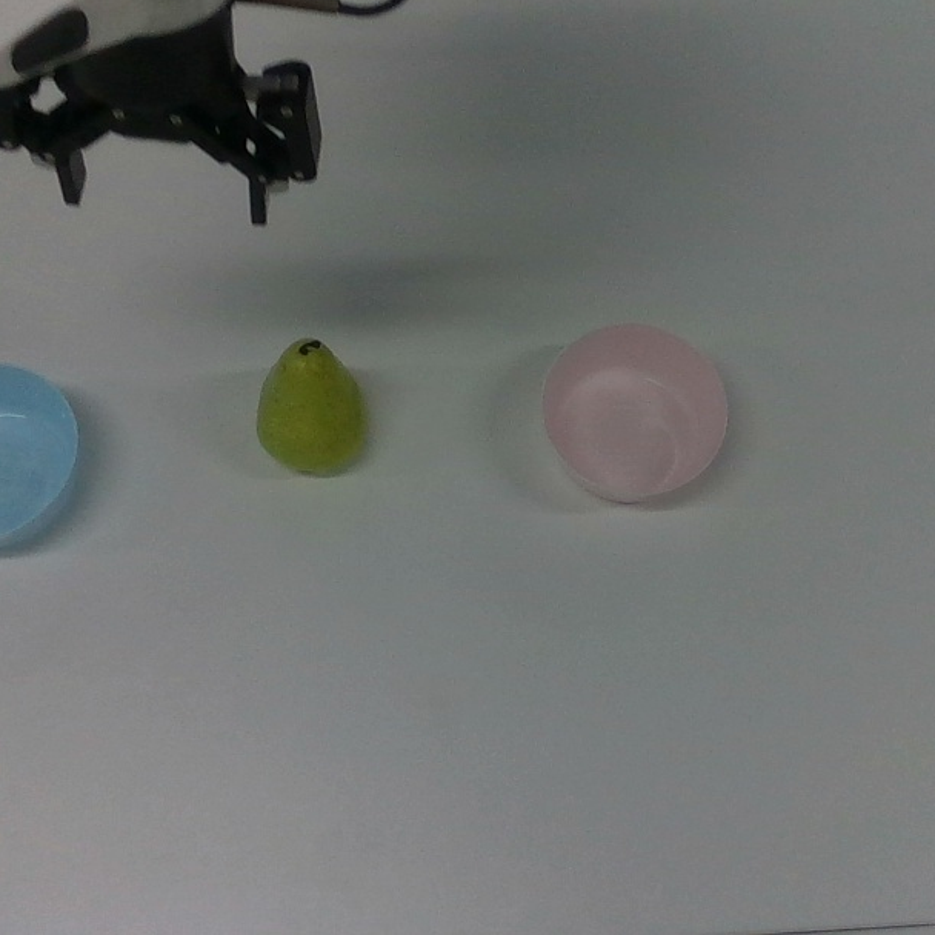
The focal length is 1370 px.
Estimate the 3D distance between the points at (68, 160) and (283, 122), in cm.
11.8
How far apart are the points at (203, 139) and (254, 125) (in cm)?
3.5
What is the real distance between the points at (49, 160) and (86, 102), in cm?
5.1
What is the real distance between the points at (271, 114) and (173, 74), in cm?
6.5
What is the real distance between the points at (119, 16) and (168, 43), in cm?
3.7
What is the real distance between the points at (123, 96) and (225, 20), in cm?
5.4
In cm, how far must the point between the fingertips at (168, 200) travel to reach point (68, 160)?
5.7
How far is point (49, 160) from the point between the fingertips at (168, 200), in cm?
6.6
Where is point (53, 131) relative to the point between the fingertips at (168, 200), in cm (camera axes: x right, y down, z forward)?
-4.4, -2.7, -4.8
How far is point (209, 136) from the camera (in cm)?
63.4
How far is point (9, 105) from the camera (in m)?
0.63
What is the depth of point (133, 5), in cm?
52.1
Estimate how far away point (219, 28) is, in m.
0.58
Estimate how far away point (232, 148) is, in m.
0.65
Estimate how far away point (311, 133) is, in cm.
66.7
